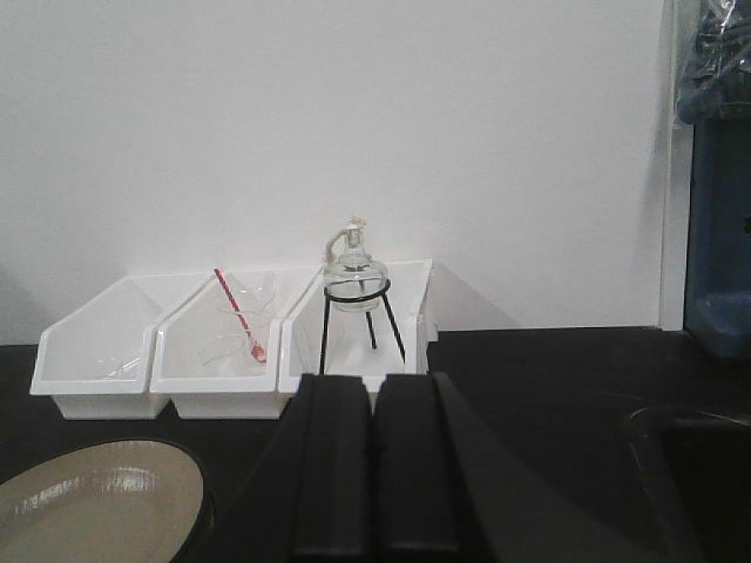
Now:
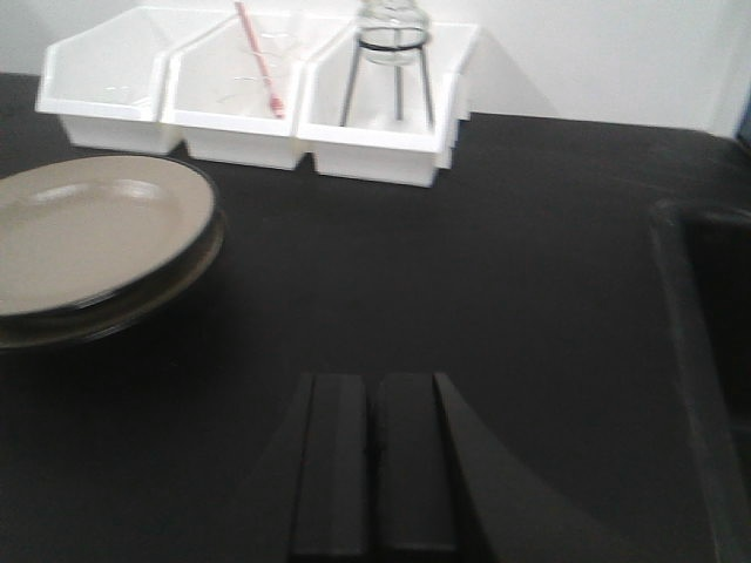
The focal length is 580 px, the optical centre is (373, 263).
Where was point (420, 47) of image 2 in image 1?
[383, 294]
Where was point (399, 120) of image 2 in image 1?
[374, 348]
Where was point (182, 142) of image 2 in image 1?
[171, 402]
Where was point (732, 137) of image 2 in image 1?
[681, 330]
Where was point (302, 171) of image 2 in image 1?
[287, 419]
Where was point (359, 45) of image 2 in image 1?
[328, 298]
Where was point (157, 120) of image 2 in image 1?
[147, 390]
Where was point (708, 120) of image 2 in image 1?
[655, 316]
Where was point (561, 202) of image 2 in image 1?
[538, 422]
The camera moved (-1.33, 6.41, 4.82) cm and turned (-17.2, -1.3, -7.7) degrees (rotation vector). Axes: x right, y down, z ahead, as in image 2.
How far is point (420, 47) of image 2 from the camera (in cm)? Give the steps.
Same point in image 1: (383, 294)
Lens distortion: small
Without the rotation = (383, 294) rotated by (17.2, 1.3, 7.7) degrees = (404, 119)
Disparity in y = 119 - 47 = 72 px
Pixels from centre = 119 - 263 = -144 px
Depth = (focal length * move down - pixels from centre * move ahead) / disparity = (580 * 6.41 - (-144) * 4.82) / 72 = (3717.8 - (-694.08)) / 72 = 4411.88 / 72 = 61.3 cm
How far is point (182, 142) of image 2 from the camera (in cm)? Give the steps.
Same point in image 1: (171, 402)
Lens distortion: small
Without the rotation = (171, 402) rotated by (17.2, 1.3, 7.7) degrees = (185, 199)
Disparity in y = 199 - 142 = 57 px
Pixels from centre = 199 - 263 = -64 px
Depth = (focal length * move down - pixels from centre * move ahead) / disparity = (580 * 6.41 - (-64) * 4.82) / 57 = (3717.8 - (-308.48)) / 57 = 4026.28 / 57 = 70.6 cm
